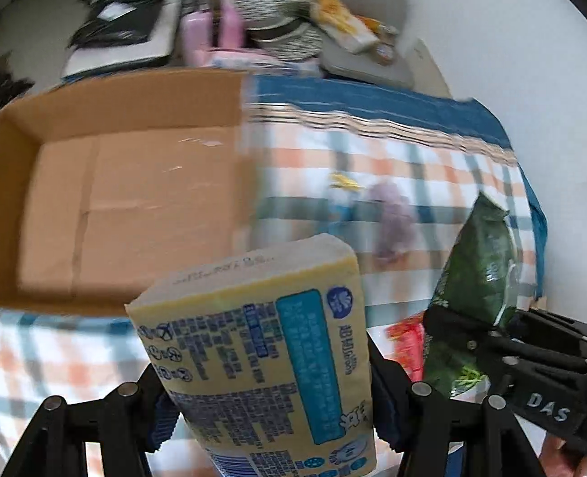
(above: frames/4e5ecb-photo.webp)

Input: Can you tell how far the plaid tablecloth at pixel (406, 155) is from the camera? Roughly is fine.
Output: 41 centimetres
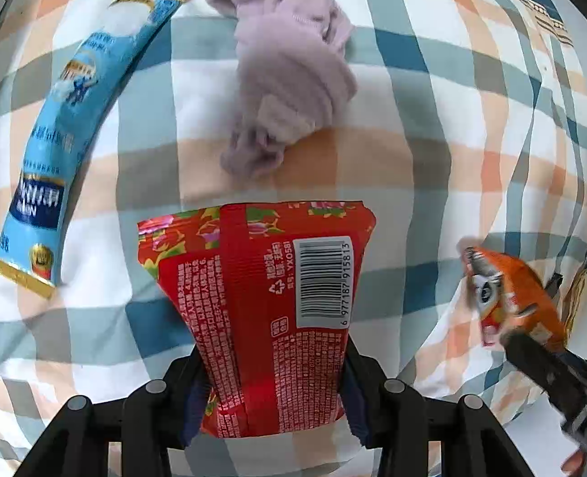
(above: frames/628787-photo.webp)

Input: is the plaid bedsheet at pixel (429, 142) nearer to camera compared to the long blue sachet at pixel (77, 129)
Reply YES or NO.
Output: NO
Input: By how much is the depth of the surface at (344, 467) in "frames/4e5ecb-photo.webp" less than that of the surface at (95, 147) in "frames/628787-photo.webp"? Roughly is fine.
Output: 3 centimetres
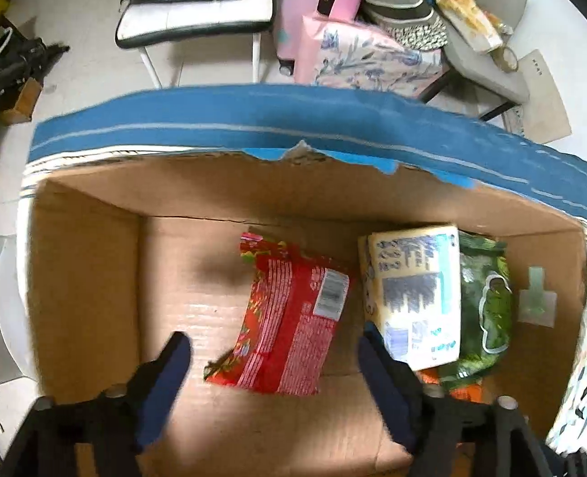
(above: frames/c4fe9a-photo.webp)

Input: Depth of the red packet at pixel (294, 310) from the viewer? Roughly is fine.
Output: 16 centimetres
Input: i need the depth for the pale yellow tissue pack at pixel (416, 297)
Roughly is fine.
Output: 15 centimetres
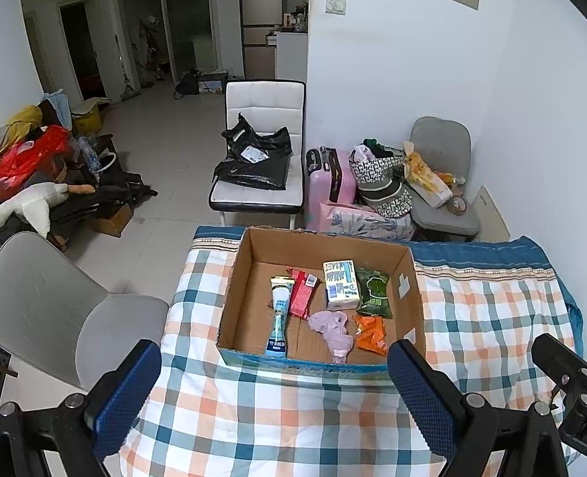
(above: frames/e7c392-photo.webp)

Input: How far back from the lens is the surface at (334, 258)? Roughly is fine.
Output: 57 centimetres
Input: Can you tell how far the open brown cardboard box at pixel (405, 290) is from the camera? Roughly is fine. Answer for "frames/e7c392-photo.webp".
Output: 51 centimetres
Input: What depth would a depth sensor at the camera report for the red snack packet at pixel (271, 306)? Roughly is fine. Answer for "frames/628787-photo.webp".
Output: 8 centimetres
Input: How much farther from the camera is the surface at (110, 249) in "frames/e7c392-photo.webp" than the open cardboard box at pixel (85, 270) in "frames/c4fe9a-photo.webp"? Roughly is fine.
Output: 140 centimetres
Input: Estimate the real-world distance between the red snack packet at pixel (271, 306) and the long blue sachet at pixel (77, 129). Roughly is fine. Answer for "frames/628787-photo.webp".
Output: 13 centimetres
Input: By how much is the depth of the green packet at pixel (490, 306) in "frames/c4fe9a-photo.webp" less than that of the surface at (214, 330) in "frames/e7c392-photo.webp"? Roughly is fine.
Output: 32 centimetres
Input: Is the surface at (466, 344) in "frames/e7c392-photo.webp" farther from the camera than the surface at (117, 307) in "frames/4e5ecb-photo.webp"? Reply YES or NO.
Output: YES
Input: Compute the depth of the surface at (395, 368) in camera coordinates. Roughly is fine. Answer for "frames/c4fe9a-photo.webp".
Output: 8 centimetres
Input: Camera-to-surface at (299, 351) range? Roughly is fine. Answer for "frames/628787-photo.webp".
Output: 9 centimetres
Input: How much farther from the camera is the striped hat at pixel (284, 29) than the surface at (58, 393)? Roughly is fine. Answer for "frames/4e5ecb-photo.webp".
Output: 57 centimetres
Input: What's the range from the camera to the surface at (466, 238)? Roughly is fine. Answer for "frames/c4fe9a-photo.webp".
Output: 19 centimetres
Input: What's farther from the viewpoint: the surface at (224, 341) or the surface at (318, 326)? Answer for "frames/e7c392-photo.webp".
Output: the surface at (318, 326)
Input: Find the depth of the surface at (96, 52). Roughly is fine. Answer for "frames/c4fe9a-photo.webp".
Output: 87 centimetres
